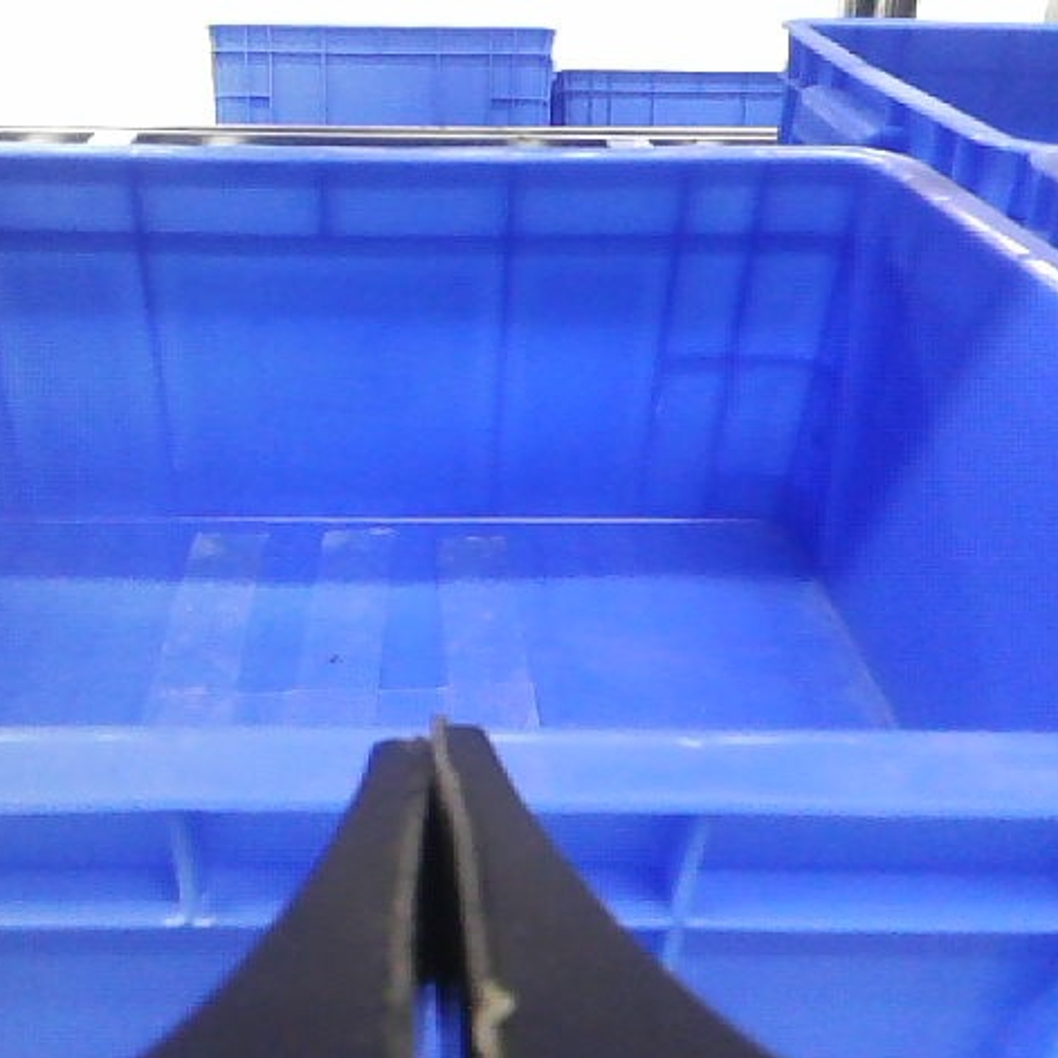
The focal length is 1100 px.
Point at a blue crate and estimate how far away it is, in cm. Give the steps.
Position in the image: (360, 77)
Edge pixels: (214, 75), (551, 75)
Size in pixels = 551 - 214 = 337 px
Actual size ≈ 43.3 cm
Depth = focal length × actual size / size in pixels = 1100 × 43.3 / 337 = 141.3 cm
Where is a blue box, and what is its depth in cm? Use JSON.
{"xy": [895, 88], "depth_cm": 53.3}
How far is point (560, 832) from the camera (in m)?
0.151
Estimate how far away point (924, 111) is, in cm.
49.1
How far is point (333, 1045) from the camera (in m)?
0.064
